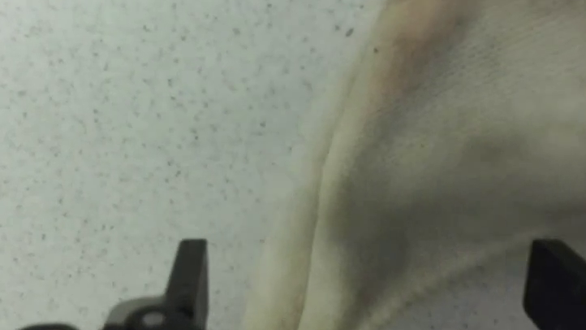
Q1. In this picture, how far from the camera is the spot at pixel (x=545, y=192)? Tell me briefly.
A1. Approximately 20.7 centimeters.

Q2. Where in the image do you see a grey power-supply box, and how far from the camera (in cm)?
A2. I can't find the grey power-supply box in this picture.

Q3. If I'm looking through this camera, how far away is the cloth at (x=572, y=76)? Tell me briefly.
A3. The cloth at (x=572, y=76) sits about 19.4 centimeters away.

